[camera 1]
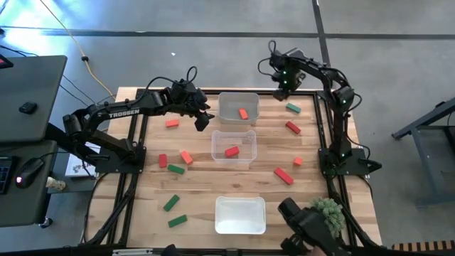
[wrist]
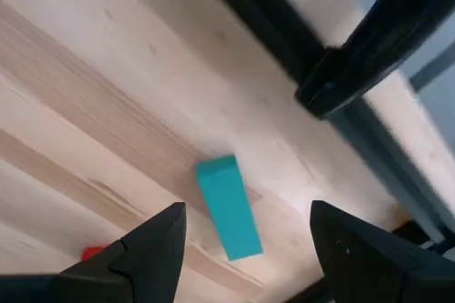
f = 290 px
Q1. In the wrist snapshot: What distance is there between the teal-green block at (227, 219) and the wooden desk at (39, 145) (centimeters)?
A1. approx 11.4 centimetres

